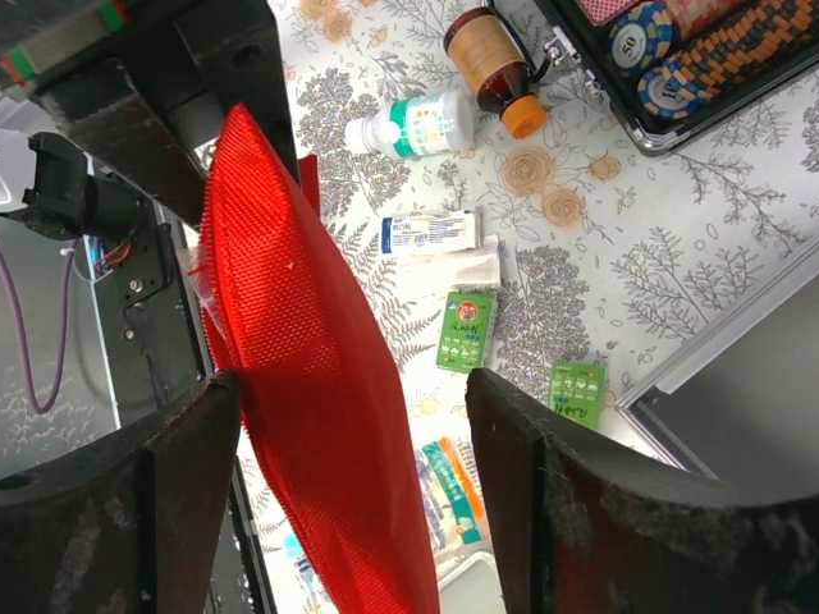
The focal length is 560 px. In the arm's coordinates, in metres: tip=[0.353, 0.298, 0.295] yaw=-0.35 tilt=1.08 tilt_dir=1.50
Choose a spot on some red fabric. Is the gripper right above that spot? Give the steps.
Red fabric: pixel (301, 344)
Going straight down, the gripper lands at: (354, 381)
Gap right in the picture ~ -0.005 m
Gap up in the picture ~ 0.009 m
Picture right, in the arm's axes = (cos(yaw), sin(yaw)) = (cos(-0.35), sin(-0.35)) = (0.939, -0.343)
Picture up, in the arm's axes = (-sin(yaw), cos(yaw)) = (0.343, 0.939)
Move = gap right * picture right + gap up * picture up = -0.005 * (0.939, -0.343) + 0.009 * (0.343, 0.939) = (-0.002, 0.010) m
New position = tip + move = (0.353, 0.298) + (-0.002, 0.010) = (0.351, 0.308) m
Distance to move = sqrt((-0.002)**2 + 0.010**2) = 0.010 m
Lined up (within 0.02 m)? 0.010 < 0.02, so yes
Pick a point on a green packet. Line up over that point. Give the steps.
Green packet: pixel (576, 393)
Going straight down, the gripper lands at: (354, 381)
Gap right in the picture ~ 0.028 m
Gap up in the picture ~ -0.006 m
Picture right, in the arm's axes = (cos(yaw), sin(yaw)) = (cos(-0.35), sin(-0.35)) = (0.939, -0.343)
Picture up, in the arm's axes = (-sin(yaw), cos(yaw)) = (0.343, 0.939)
Move = gap right * picture right + gap up * picture up = 0.028 * (0.939, -0.343) + (-0.006) * (0.343, 0.939) = (0.024, -0.015) m
New position = tip + move = (0.353, 0.298) + (0.024, -0.015) = (0.377, 0.283) m
Distance to move = sqrt(0.024**2 + (-0.015)**2) = 0.028 m
Lined up to begin with (within 0.02 m)? 0.028 >= 0.02, so no
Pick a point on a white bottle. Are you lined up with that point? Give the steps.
White bottle: pixel (421, 127)
Going straight down, the gripper lands at: (354, 381)
Gap right in the picture ~ -0.069 m, after correcting for the viewing angle (in raw pixels, the point is right of the landing spot)
Gap up in the picture ~ 0.196 m
Picture right, in the arm's axes = (cos(yaw), sin(yaw)) = (cos(-0.35), sin(-0.35)) = (0.939, -0.343)
Picture up, in the arm's axes = (-sin(yaw), cos(yaw)) = (0.343, 0.939)
Move = gap right * picture right + gap up * picture up = -0.069 * (0.939, -0.343) + 0.196 * (0.343, 0.939) = (0.002, 0.208) m
New position = tip + move = (0.353, 0.298) + (0.002, 0.208) = (0.355, 0.506) m
Distance to move = sqrt(0.002**2 + 0.208**2) = 0.208 m
Lined up (within 0.02 m)? 0.208 >= 0.02, so no
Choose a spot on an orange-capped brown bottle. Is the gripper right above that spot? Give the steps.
Orange-capped brown bottle: pixel (481, 50)
Going straight down, the gripper lands at: (354, 381)
Gap right in the picture ~ -0.020 m, after correcting for the viewing angle (in raw pixels, the point is right of the landing spot)
Gap up in the picture ~ 0.244 m
Picture right, in the arm's axes = (cos(yaw), sin(yaw)) = (cos(-0.35), sin(-0.35)) = (0.939, -0.343)
Picture up, in the arm's axes = (-sin(yaw), cos(yaw)) = (0.343, 0.939)
Move = gap right * picture right + gap up * picture up = -0.020 * (0.939, -0.343) + 0.244 * (0.343, 0.939) = (0.065, 0.236) m
New position = tip + move = (0.353, 0.298) + (0.065, 0.236) = (0.418, 0.534) m
Distance to move = sqrt(0.065**2 + 0.236**2) = 0.245 m
Lined up (within 0.02 m)? 0.245 >= 0.02, so no
